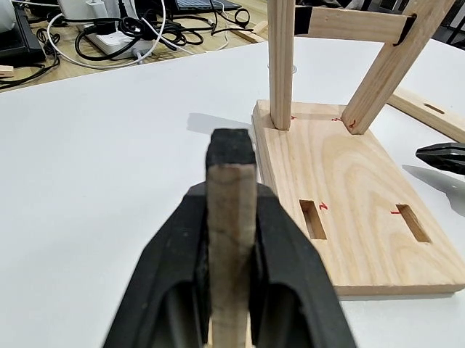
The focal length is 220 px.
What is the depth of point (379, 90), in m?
0.238
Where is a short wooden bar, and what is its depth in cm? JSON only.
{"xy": [231, 247], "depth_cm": 6.1}
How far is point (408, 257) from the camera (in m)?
0.170
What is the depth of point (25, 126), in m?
0.263
